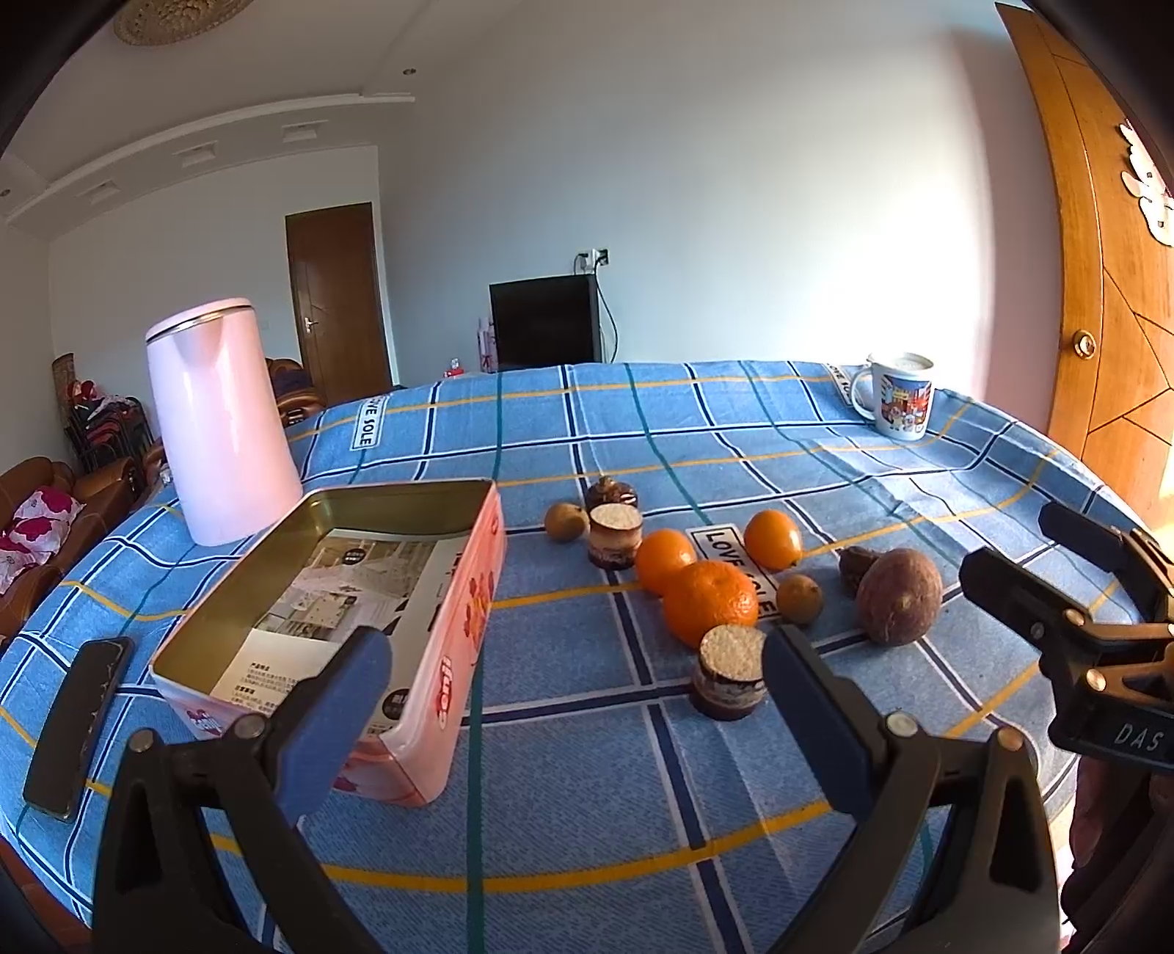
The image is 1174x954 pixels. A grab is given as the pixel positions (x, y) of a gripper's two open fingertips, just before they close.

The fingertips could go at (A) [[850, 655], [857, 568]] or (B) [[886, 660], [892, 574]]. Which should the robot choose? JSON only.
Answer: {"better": "B", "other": "slips"}

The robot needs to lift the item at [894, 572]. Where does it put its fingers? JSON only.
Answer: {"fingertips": [[843, 604], [944, 622]]}

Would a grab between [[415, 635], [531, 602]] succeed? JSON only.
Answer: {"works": true}

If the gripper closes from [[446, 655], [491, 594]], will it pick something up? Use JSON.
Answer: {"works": false, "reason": "too_narrow"}

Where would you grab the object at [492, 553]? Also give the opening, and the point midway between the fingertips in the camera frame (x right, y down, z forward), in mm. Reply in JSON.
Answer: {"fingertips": [[414, 638], [517, 666]], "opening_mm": 56, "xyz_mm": [-51, 68, 192]}

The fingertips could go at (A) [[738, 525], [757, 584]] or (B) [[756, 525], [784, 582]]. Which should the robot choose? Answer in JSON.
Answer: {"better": "B", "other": "slips"}

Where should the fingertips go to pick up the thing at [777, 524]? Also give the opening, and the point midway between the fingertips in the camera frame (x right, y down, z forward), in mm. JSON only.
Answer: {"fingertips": [[727, 542], [817, 558]], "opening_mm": 59, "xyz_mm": [123, 30, 259]}

